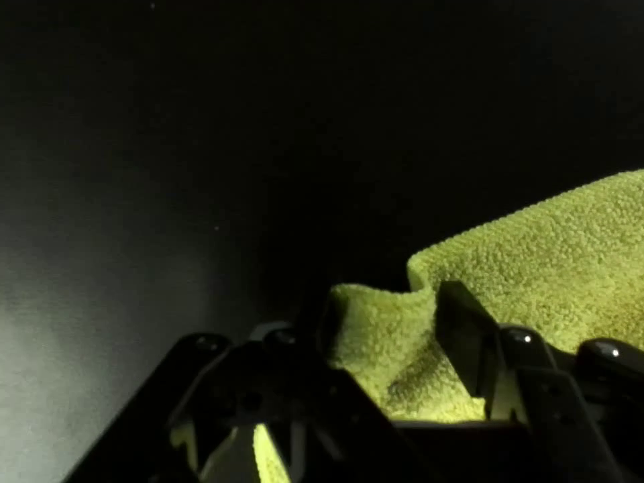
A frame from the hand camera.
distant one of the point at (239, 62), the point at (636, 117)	The point at (636, 117)
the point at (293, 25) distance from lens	0.151 m
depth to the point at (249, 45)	0.150 m
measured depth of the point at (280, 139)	0.157 m
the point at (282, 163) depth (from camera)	0.159 m
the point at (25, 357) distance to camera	0.155 m
